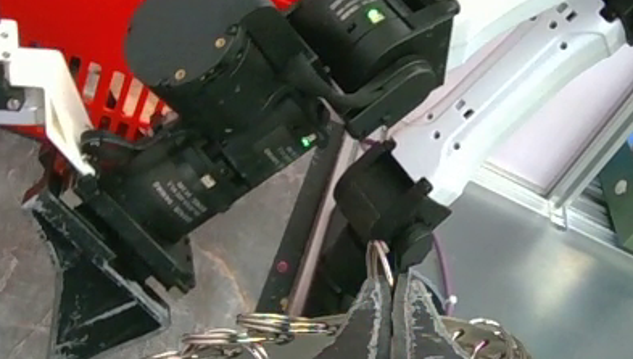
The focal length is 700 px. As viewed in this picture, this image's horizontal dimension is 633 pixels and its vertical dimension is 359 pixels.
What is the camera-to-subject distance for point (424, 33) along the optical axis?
0.355 metres

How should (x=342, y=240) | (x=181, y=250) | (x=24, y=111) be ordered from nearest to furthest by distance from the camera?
(x=24, y=111) < (x=181, y=250) < (x=342, y=240)

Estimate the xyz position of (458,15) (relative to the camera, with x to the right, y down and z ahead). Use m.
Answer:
(0.077, -0.088, 0.371)

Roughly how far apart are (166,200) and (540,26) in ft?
0.994

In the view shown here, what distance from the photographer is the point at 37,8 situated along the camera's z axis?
1.763 feet

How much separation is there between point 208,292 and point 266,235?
9.2 cm

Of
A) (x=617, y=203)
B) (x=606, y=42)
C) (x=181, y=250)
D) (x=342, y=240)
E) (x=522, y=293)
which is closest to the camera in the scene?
(x=181, y=250)

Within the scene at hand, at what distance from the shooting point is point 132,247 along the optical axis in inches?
14.65

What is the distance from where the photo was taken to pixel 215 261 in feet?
2.019

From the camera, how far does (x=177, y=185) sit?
1.210ft

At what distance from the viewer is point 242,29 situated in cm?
31.1

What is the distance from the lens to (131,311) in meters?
0.397

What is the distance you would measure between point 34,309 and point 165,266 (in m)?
0.191

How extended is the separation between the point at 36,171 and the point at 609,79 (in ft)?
2.027

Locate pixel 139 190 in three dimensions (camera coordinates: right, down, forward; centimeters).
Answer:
(-8.8, 0.6, 36.7)

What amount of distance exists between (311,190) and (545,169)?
33.8 cm

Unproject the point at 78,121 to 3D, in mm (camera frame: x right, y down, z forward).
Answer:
(-123, -30, 381)

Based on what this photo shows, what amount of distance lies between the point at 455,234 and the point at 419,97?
422 mm

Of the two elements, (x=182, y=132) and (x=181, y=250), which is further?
(x=181, y=250)

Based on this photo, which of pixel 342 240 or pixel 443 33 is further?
pixel 342 240

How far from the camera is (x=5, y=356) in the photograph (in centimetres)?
48.7

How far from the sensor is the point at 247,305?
59.6 centimetres

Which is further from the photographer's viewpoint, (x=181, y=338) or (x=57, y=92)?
(x=181, y=338)
